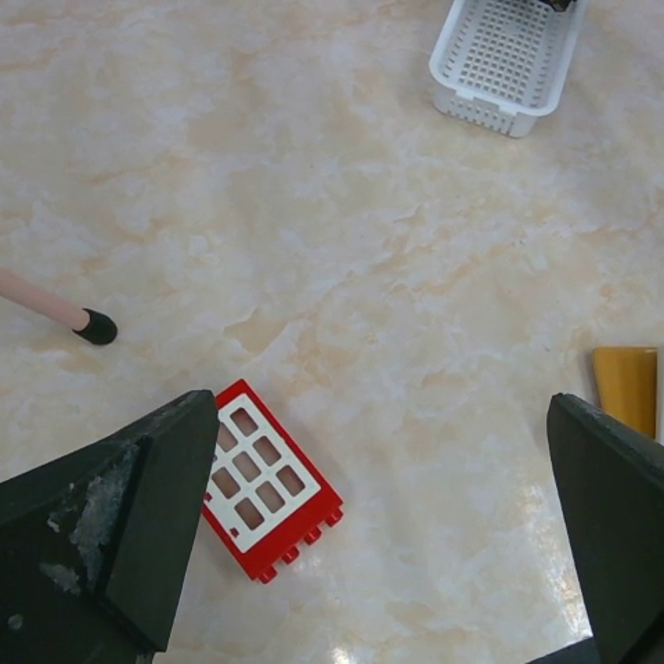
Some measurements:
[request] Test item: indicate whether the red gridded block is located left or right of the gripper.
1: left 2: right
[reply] 1: left
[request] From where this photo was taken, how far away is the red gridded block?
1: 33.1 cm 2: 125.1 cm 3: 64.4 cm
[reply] 1: 33.1 cm
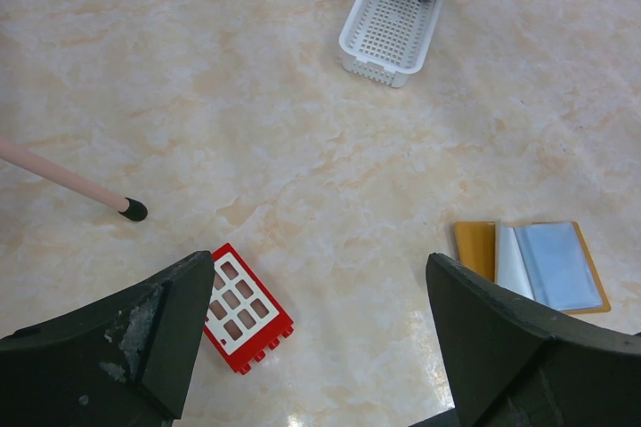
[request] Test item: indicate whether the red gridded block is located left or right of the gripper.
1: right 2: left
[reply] 2: left
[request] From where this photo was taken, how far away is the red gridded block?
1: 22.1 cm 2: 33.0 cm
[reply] 2: 33.0 cm
